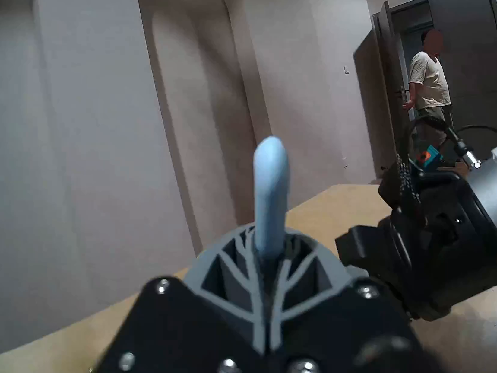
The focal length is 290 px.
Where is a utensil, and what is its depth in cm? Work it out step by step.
Pixel: (271, 191)
Edge pixels: (254, 202), (287, 202)
Span in the image = 287 - 254 = 33 px
True span: about 1.0 cm
Distance = focal length * true span / span in the image = 290 * 1.0 / 33 = 8.8 cm
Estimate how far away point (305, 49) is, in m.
2.483
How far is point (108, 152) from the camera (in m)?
1.315
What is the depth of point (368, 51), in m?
3.928
